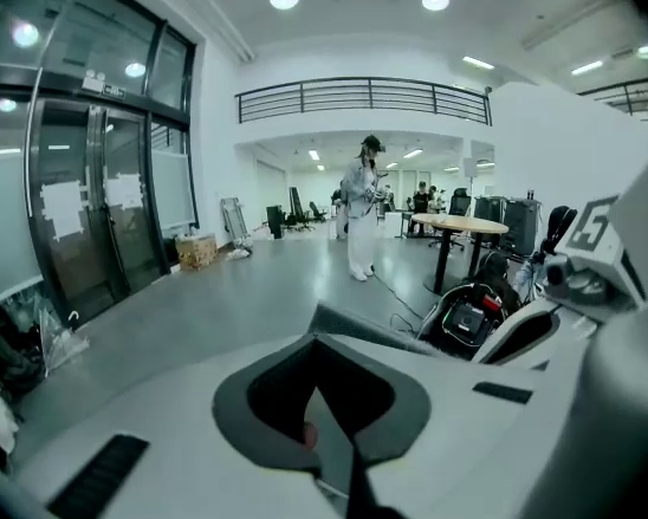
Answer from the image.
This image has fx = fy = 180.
Tell me the distance from the camera to the round table located at (455, 225). Measure in meters. Answer in a sentence.

Seen from the camera, the round table located at (455, 225) lies at a depth of 1.33m.

Quick one: depth of the spot at (461, 136) in meters? Answer in a sentence.

The z-distance from the camera to the spot at (461, 136) is 2.97m.

Hey, which is nearer the camera, the spot at (400, 319) or the spot at (164, 287)? Answer in a sentence.

Measured from the camera, the closer of the spot at (400, 319) and the spot at (164, 287) is the spot at (400, 319).

At what distance from the camera does the spot at (188, 312) appear in meters? Answer in a sentence.

In camera coordinates, the spot at (188, 312) has a depth of 1.50m.

please estimate depth for the spot at (361, 181)
Measure in meters. Answer in a sentence.

The distance from the camera to the spot at (361, 181) is 1.80m.

Could you check which is nearer to the camera, the spot at (439, 101) or the spot at (357, 232)? Answer in a sentence.

In the comparison between the spot at (439, 101) and the spot at (357, 232), the closer to the camera is the spot at (357, 232).

